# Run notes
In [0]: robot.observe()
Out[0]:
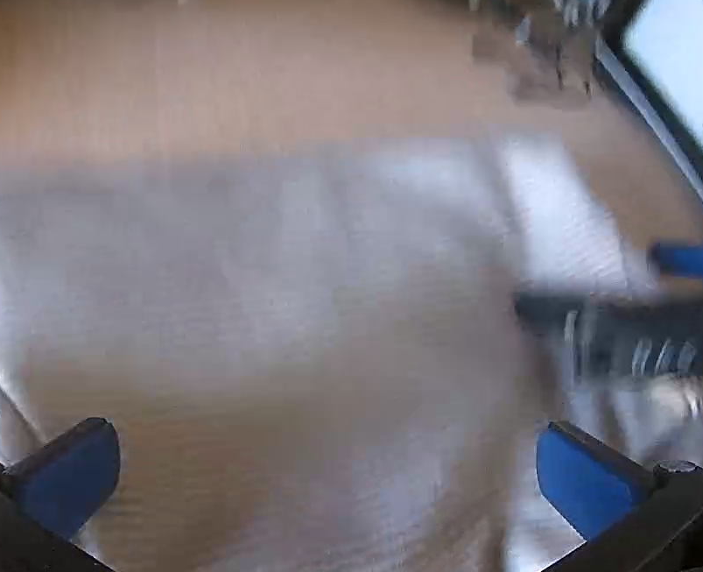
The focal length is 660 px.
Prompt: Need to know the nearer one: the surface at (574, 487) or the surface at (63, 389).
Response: surface at (574, 487)

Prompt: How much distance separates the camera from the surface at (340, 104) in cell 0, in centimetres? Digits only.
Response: 34.1

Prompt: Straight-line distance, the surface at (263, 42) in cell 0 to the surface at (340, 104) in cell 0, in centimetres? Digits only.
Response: 6.1

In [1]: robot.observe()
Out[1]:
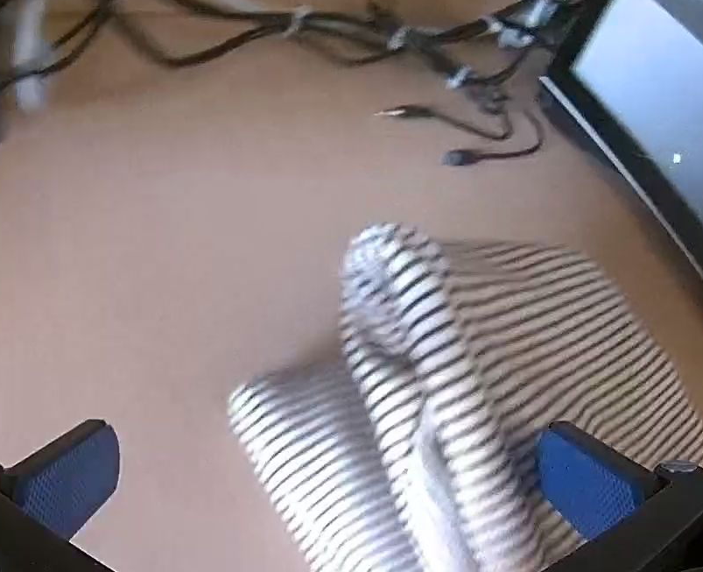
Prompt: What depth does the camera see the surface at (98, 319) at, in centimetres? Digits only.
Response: 22.7

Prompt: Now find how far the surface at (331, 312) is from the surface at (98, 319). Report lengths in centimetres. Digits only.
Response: 9.2

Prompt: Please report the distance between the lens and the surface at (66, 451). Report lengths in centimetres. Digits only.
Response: 10.7

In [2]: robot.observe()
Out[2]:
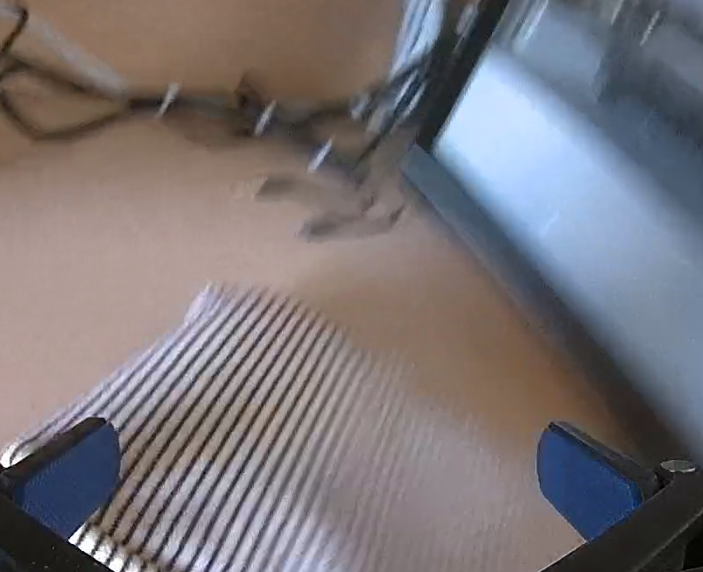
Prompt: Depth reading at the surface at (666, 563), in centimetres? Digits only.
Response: 7.1

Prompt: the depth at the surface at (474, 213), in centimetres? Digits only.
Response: 42.7

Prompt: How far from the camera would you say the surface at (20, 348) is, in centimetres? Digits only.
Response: 24.5

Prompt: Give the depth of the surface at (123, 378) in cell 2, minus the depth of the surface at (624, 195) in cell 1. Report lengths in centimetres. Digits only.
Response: -14.2

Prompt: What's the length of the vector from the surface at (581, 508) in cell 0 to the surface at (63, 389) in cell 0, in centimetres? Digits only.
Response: 14.4

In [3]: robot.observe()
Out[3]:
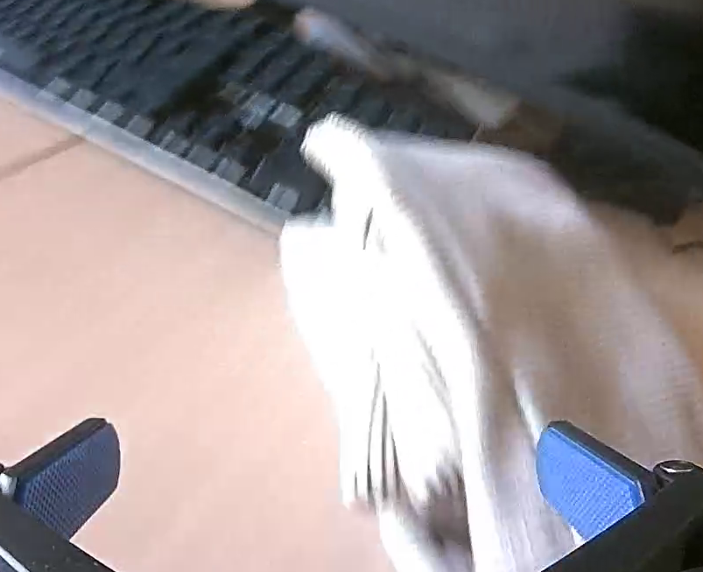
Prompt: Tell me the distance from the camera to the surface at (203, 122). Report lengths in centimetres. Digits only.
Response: 32.5

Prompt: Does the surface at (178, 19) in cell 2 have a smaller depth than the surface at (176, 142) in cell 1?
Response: No.

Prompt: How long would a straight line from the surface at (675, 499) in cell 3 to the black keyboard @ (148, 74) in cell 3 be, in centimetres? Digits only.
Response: 33.7

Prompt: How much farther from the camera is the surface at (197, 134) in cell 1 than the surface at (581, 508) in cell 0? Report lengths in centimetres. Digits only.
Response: 18.8

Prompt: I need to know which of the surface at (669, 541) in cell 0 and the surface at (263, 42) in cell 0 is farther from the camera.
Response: surface at (263, 42) in cell 0

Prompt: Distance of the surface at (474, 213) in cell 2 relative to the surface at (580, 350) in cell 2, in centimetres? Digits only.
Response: 12.0

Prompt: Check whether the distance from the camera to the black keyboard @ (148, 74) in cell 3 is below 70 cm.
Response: Yes.

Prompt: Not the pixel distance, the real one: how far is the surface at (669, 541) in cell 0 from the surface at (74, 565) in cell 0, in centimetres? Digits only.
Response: 7.5

